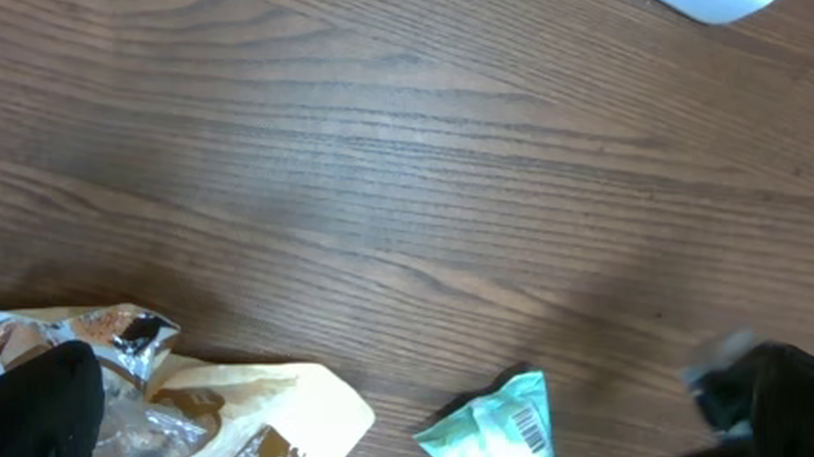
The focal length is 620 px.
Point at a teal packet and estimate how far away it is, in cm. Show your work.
Pixel: (487, 442)
Opposite edges: (425, 450), (550, 435)
Apparent span = sqrt((550 - 425)^2 + (450 - 435)^2) = 126 px
True span: about 7.9 cm
Depth = focal length * true span / apparent span = 620 * 7.9 / 126 = 38.9 cm
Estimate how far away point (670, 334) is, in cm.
43.0
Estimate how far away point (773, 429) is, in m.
0.082
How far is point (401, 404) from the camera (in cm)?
37.4
